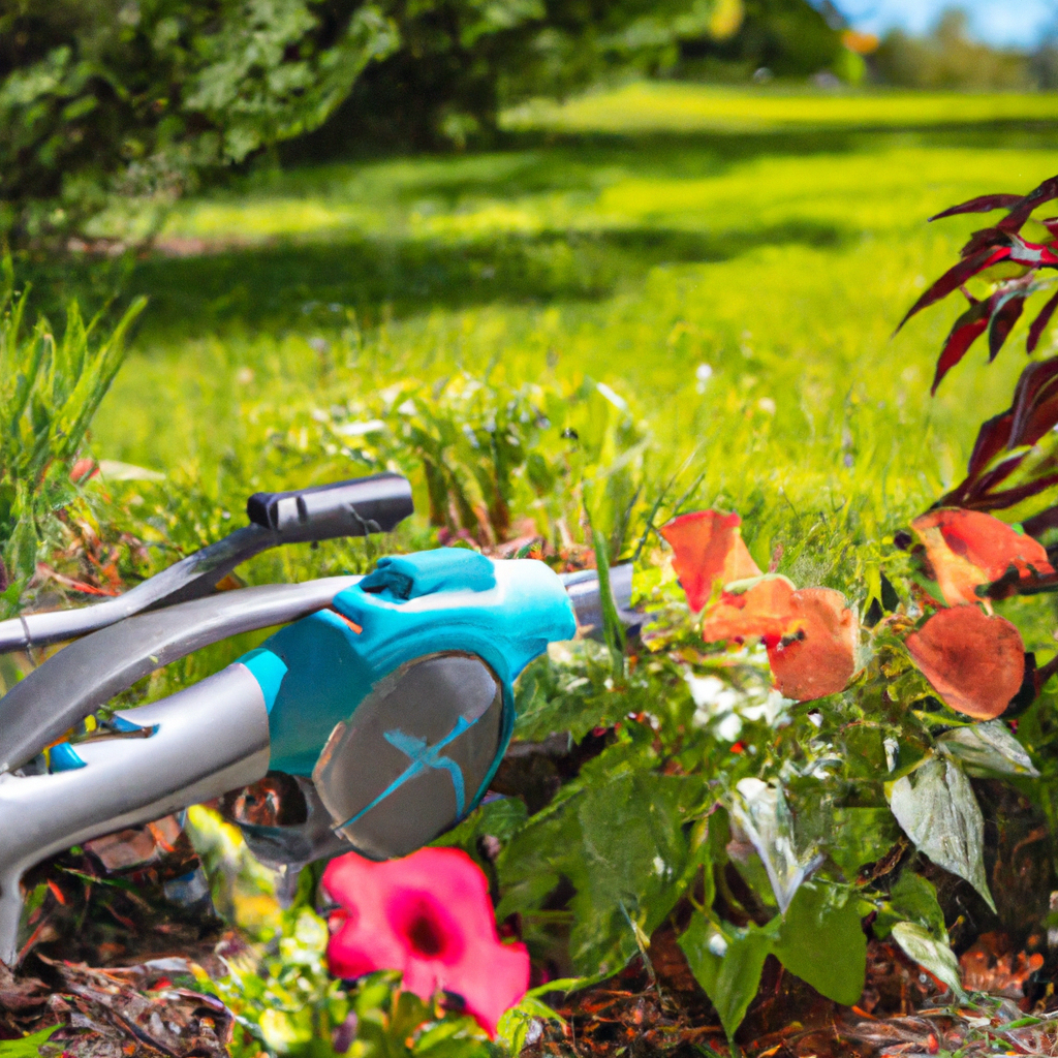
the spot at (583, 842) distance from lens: 31 inches
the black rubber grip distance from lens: 32 inches
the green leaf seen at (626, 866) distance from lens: 31 inches
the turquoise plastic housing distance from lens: 29 inches
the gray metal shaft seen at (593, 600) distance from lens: 32 inches
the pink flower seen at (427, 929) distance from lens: 31 inches
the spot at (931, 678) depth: 31 inches
